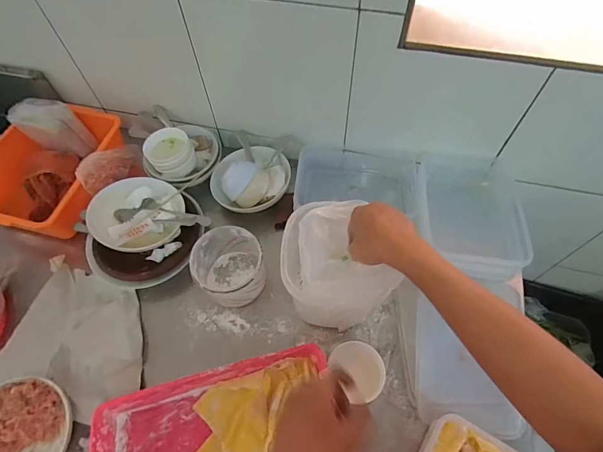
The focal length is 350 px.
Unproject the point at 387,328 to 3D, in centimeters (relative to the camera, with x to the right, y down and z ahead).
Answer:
(15.4, 18.5, 63.0)

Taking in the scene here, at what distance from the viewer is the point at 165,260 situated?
666 millimetres

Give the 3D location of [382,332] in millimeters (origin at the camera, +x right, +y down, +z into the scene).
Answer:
(146, 192, 628)

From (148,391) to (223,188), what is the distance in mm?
389

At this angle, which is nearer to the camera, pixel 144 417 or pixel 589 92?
pixel 144 417

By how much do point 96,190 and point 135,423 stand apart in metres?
0.445

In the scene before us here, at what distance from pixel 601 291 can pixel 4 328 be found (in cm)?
152.6

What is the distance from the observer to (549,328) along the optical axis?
1031 mm

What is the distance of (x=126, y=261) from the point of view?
64.5 centimetres

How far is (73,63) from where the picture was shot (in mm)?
761

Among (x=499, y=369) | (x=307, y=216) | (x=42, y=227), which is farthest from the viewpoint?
(x=42, y=227)

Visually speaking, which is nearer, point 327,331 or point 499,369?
point 499,369

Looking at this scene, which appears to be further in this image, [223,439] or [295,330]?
[295,330]

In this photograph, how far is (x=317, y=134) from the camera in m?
0.770

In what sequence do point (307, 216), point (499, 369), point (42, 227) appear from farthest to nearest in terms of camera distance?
point (42, 227), point (307, 216), point (499, 369)

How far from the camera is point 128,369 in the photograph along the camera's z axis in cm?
60.0

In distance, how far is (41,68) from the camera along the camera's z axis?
0.787m

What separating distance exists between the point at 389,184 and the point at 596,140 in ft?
1.462

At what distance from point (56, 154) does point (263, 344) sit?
598 mm

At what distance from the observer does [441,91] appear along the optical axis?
68.7cm

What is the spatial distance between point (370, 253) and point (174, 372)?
408 millimetres

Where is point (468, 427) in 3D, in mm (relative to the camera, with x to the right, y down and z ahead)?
(241, 291, 503)

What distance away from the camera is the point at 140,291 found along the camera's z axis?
0.674 metres
